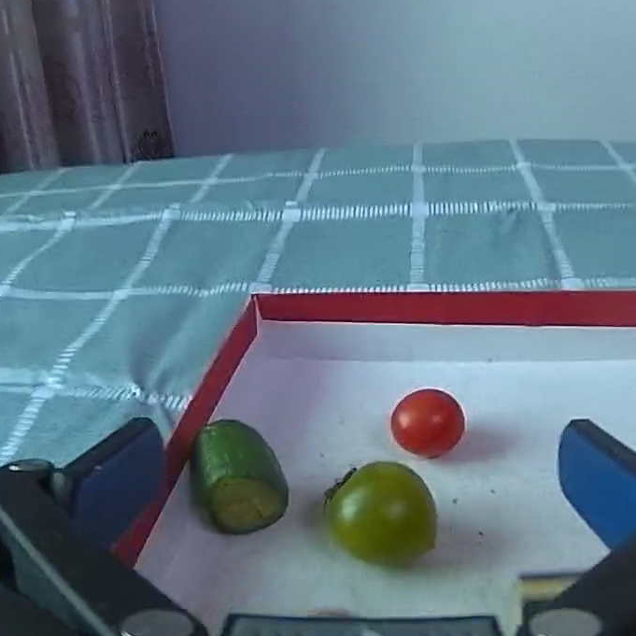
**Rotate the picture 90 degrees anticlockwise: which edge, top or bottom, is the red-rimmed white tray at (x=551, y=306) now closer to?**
top

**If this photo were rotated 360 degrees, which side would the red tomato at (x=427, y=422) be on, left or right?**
right

